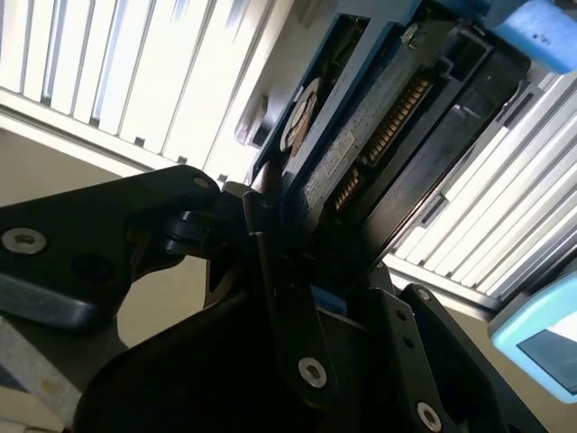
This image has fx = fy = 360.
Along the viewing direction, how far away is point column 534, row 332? around 15.8 inches
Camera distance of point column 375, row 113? around 4.0 inches
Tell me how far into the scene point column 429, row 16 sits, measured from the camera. around 3.6 inches
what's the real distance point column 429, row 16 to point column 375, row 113 around 1.1 inches
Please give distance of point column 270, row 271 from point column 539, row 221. around 15.6 inches
